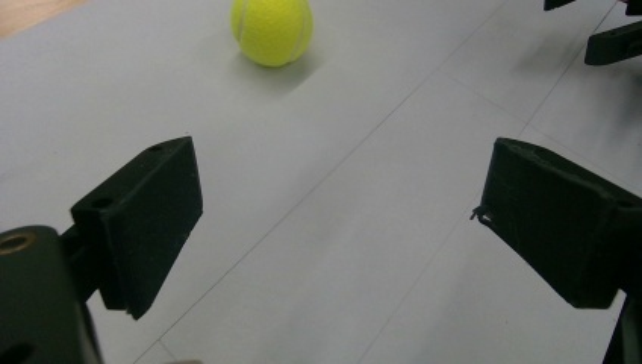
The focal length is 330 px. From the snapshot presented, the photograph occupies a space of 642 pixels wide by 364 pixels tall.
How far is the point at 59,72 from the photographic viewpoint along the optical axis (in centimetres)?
27.3

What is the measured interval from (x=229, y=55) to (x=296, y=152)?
0.121 metres

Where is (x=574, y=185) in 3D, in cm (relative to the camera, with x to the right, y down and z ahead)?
(5.3, 0.1, 6.9)

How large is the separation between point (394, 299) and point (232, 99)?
0.196 m

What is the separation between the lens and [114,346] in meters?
0.178

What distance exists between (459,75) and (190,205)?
0.292 metres

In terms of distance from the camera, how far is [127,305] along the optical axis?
6.9 cm

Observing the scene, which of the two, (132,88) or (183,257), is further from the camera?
(132,88)

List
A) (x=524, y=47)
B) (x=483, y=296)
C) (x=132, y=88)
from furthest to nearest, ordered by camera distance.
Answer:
(x=524, y=47)
(x=132, y=88)
(x=483, y=296)

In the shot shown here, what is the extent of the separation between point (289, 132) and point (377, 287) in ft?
0.432

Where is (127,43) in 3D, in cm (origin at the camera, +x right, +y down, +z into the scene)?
(-17.5, -12.6, 29.5)

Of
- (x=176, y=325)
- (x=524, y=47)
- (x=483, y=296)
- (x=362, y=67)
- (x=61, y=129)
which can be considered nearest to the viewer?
(x=176, y=325)

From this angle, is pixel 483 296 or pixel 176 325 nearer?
pixel 176 325

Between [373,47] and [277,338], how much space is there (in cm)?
26.4

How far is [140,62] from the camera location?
28.4 centimetres

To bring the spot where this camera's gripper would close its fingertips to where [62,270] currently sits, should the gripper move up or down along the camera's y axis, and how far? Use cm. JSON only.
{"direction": "down", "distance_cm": 1.9}

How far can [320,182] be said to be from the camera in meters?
0.240

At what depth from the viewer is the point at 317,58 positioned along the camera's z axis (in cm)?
30.2

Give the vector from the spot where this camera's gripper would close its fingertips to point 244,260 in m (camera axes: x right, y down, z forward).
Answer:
(-0.053, 0.054, 0.100)

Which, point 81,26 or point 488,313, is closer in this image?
point 488,313

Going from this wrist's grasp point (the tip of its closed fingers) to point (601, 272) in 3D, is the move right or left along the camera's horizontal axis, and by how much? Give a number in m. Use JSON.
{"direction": "right", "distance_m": 0.052}

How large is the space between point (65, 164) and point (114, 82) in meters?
0.082

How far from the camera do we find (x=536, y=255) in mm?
79

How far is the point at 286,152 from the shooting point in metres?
0.250

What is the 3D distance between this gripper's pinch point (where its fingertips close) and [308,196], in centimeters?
12.7

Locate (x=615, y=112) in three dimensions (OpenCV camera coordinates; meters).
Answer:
(0.269, -0.063, 0.298)

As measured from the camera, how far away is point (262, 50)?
0.843ft
